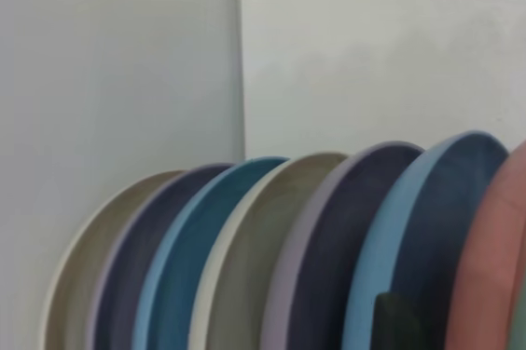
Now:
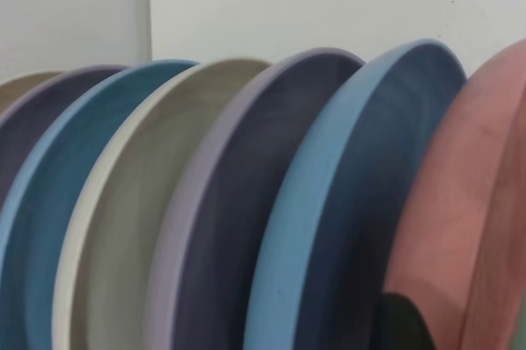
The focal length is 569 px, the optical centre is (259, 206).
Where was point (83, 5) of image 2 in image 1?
[190, 104]
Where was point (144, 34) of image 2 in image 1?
[239, 125]
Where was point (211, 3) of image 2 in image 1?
[296, 97]
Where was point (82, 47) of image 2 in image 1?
[189, 139]
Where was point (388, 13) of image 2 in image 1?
[453, 101]
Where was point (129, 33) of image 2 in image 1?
[226, 125]
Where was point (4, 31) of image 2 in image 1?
[130, 130]
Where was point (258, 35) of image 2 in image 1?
[338, 123]
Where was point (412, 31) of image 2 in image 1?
[476, 116]
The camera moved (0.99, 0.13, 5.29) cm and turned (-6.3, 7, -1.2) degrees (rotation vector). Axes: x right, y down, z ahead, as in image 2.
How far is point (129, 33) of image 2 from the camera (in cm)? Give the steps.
Same point in image 1: (226, 125)
Lens distortion: small
With the camera's turn undone = (226, 125) rotated by (6.3, -7, 1.2) degrees = (156, 57)
Parallax in x = 156 - 129 = 27 px
Pixels from centre = 156 - 259 = -103 px
Depth = (focal length × move right - pixels from centre × move ahead) / parallax = (569 × 0.99 - (-103) × 5.29) / 27 = (563.31 - (-544.87)) / 27 = 1108.18 / 27 = 41.0 cm
